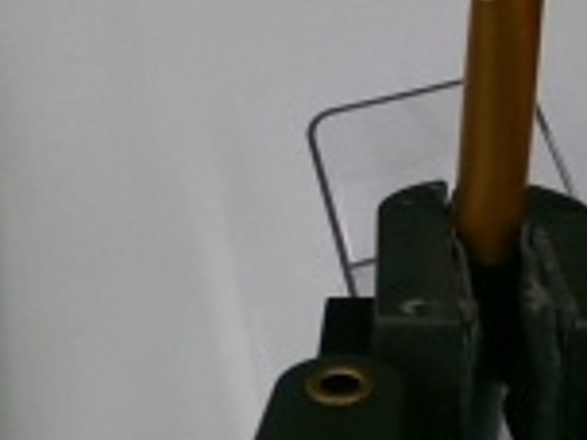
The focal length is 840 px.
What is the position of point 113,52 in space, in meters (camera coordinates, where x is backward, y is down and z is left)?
(-0.375, -0.073, 0.077)

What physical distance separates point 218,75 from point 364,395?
12.04 inches

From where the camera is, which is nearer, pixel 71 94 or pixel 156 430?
pixel 156 430

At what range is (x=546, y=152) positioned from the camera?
33.0 cm

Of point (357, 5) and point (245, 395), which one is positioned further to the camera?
point (357, 5)

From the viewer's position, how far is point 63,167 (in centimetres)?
35.1

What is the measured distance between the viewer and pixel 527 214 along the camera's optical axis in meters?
0.10

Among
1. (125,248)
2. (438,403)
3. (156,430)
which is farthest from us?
(125,248)

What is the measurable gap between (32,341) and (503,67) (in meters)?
0.26

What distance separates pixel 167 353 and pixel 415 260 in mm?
232

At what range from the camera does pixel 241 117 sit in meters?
0.35

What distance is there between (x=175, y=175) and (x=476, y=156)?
261 mm

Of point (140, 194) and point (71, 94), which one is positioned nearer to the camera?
point (140, 194)

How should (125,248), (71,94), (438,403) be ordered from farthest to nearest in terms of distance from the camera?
(71,94) → (125,248) → (438,403)

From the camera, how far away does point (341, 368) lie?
74 mm

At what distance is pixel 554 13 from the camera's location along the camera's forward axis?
36.2cm

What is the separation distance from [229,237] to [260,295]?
0.091ft

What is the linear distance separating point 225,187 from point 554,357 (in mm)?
268

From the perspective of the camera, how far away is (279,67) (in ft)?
1.19

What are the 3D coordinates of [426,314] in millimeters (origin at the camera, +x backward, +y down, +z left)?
(-78, 9, -13)

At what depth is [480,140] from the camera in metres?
0.09

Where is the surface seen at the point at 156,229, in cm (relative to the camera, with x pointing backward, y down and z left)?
(-33.3, 0.3, 5.2)

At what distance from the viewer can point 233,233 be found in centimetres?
32.8
